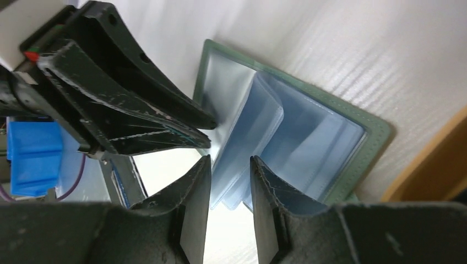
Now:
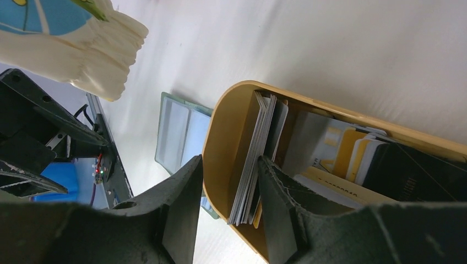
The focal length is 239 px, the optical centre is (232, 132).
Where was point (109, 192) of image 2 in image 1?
[105, 162]
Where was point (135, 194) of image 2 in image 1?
[141, 174]
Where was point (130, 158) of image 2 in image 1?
hidden
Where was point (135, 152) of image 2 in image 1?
hidden
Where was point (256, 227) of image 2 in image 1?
moved
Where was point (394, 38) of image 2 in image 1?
out of view
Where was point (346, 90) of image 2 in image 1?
out of view
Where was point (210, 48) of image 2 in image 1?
out of view
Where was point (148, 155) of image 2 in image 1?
hidden
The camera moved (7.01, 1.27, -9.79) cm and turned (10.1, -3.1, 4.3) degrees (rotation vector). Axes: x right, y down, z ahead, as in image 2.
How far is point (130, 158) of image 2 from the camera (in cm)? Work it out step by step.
In image 1: hidden, so can't triangulate
Depth ≈ 45.4 cm
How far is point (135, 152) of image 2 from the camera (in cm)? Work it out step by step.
In image 1: hidden, so can't triangulate
Depth ≈ 43.2 cm
